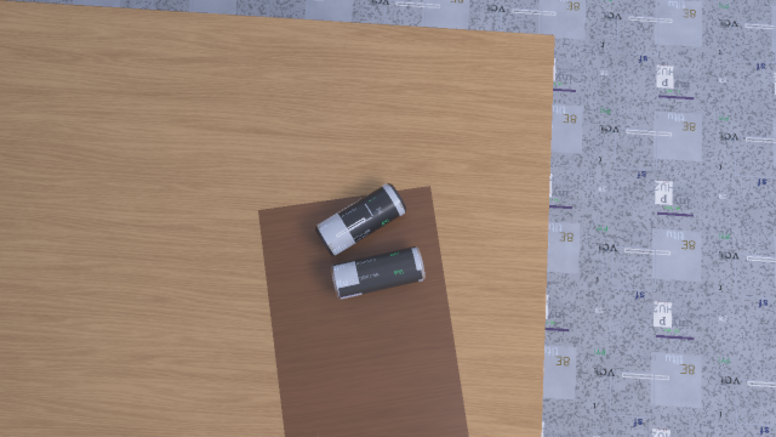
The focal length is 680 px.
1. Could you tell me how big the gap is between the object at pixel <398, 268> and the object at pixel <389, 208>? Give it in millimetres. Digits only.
12
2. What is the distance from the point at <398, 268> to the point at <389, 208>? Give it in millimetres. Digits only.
91
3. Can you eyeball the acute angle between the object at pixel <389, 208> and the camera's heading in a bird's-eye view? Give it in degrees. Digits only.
57
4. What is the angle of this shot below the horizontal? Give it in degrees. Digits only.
82
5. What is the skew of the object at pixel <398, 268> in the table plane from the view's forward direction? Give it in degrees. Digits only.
76
